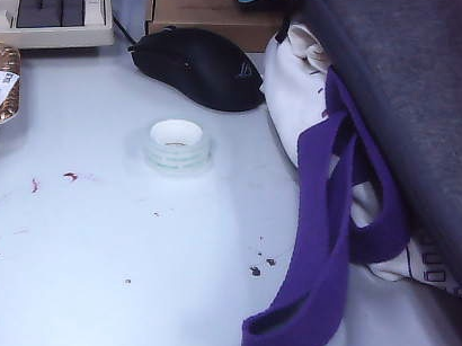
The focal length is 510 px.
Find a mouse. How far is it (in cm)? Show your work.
Location: (200, 65)
Endpoints: (184, 95), (218, 34)
Apparent size = √((218 - 184)² + (95 - 34)²) = 70 px
Physical size ≈ 5.7 cm
Depth = focal length · physical size / apparent size = 510 · 5.7 / 70 = 41.5 cm
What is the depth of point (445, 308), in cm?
26.1
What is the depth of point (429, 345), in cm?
24.4
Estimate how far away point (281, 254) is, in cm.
28.9
